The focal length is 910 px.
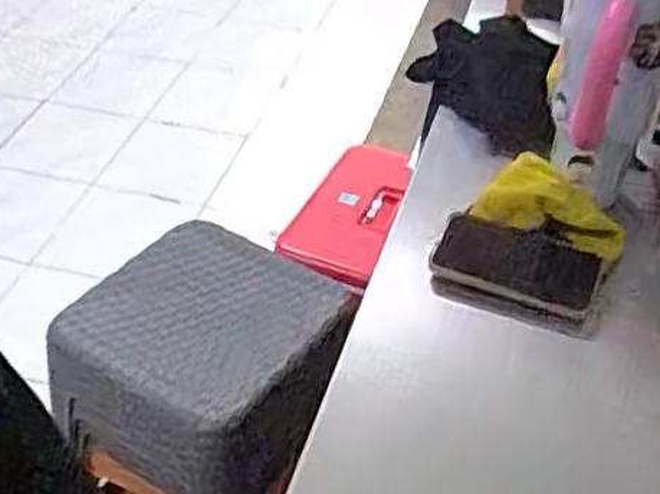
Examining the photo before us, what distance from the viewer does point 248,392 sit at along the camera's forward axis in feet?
3.432

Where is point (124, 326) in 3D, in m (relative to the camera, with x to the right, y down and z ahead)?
(-0.244, 0.095, 1.091)

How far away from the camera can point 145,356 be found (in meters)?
1.060

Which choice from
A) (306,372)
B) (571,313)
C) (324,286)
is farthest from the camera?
(324,286)

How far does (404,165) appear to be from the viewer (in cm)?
171.4

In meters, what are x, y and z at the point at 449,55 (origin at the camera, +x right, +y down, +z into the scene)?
(0.141, -0.226, 1.073)

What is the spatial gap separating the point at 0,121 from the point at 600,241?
88.86 inches

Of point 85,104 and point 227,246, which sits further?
point 85,104

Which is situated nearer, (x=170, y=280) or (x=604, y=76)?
(x=604, y=76)

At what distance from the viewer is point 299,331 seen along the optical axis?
43.10 inches

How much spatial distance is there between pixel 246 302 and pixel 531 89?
0.424 metres

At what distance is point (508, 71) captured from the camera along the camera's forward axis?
104.3cm

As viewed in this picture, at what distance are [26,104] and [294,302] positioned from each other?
1.962 m

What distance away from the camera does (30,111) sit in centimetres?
276.9

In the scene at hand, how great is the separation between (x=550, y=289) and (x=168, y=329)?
1.607 feet

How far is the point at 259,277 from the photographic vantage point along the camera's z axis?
1.152 metres

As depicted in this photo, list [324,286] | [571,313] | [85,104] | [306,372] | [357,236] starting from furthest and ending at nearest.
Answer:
[85,104] > [357,236] > [324,286] > [306,372] > [571,313]

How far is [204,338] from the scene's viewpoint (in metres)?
1.085

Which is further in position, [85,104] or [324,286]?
[85,104]

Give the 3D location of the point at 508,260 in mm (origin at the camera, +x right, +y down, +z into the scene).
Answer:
(162, 12, 828)

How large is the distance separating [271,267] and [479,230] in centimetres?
38.6

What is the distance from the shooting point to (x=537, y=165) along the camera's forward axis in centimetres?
89.9

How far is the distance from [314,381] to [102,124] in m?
1.842
